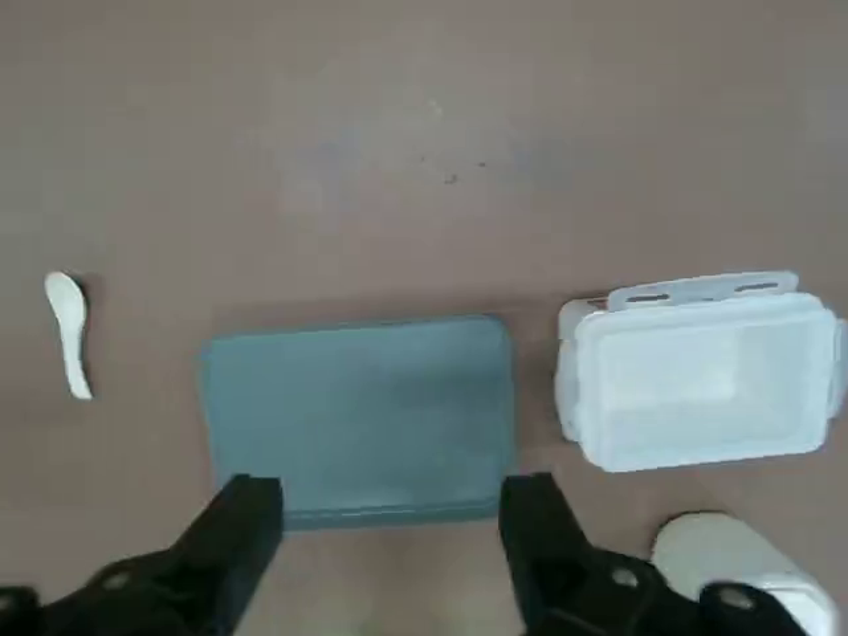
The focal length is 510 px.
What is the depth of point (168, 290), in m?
0.570
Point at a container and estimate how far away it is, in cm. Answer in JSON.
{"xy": [710, 367], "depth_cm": 57.6}
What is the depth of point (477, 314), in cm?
57.3
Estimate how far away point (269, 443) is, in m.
0.600
